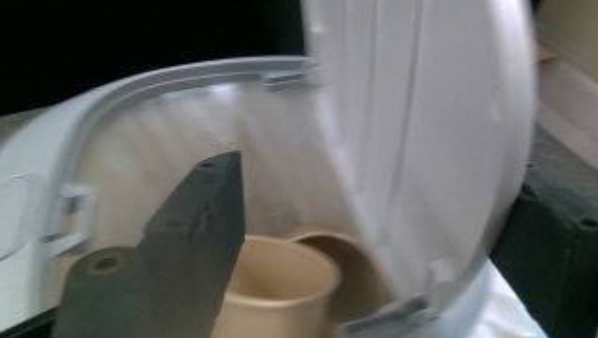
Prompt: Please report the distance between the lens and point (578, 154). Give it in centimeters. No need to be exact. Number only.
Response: 149

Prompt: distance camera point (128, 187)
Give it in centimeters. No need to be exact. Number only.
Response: 25

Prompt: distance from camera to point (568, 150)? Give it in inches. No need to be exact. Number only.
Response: 59

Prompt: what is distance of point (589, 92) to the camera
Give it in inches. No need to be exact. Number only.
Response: 60

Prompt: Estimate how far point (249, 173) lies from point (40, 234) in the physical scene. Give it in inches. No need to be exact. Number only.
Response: 5

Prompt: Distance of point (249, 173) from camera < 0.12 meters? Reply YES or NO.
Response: NO.

